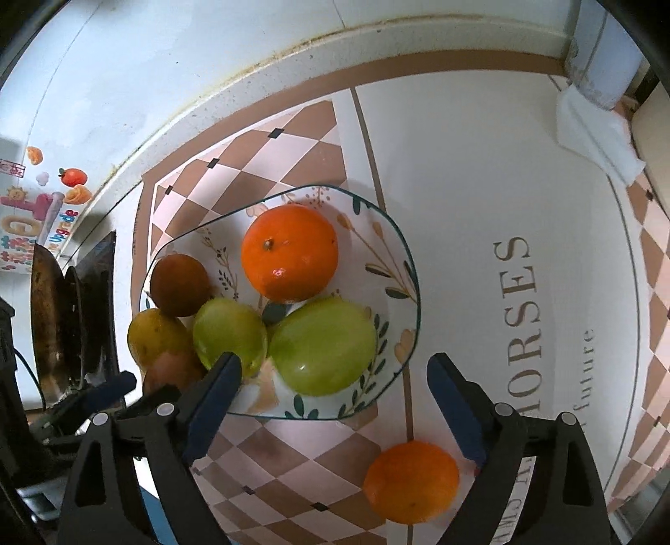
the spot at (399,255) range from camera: 0.149 m
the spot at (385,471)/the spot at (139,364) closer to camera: the spot at (385,471)
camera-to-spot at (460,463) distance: 0.145 m
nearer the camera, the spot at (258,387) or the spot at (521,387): the spot at (521,387)
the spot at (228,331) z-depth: 0.151 m
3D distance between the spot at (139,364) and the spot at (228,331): 0.115 m
